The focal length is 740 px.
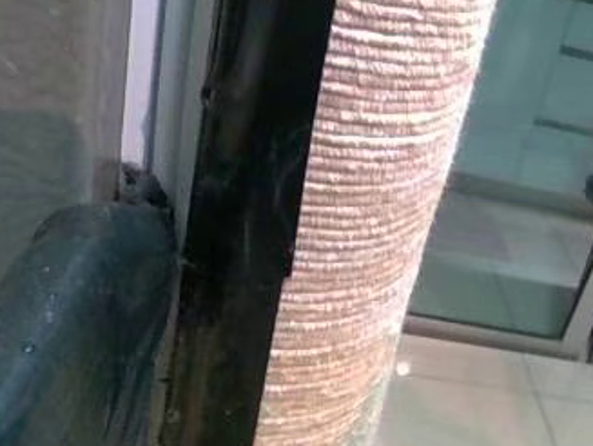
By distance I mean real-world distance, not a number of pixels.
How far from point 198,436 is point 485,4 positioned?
0.213 feet

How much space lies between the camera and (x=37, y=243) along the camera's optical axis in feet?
0.282

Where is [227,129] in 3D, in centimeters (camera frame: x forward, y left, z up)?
(7.6, 0.7, 1.0)

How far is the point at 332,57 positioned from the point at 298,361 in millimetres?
40

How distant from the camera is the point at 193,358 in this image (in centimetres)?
9.3

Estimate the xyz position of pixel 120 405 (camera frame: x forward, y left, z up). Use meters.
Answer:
(0.085, 0.019, -0.020)

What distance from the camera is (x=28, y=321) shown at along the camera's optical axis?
0.229 ft

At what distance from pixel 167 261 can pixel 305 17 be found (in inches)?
1.43

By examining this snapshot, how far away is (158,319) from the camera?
3.60 inches

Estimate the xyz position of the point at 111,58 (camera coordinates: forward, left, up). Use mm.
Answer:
(85, 21, 19)

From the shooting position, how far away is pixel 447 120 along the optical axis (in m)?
0.086

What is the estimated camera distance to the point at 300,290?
0.291 ft

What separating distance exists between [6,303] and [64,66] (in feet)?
0.093

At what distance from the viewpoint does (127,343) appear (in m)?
0.083

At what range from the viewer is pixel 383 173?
0.083 metres

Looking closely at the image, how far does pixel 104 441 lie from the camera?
0.083 meters

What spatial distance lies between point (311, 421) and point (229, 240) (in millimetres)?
33
